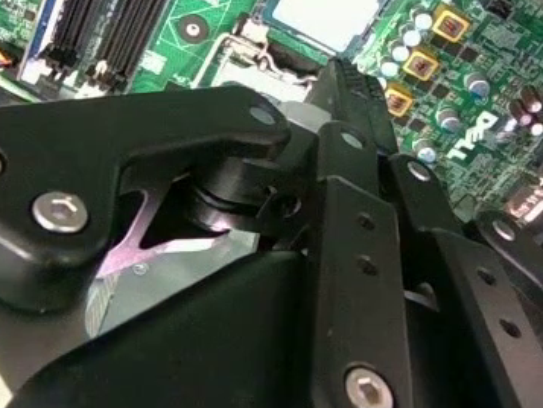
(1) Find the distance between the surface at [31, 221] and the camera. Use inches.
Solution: approximately 2.8 in
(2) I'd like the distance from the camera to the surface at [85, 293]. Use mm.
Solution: approximately 78 mm
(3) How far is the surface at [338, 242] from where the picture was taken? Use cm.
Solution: approximately 8.5 cm
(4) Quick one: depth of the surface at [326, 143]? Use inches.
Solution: approximately 4.5 in
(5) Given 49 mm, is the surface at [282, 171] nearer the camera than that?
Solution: no
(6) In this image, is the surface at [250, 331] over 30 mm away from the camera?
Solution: yes
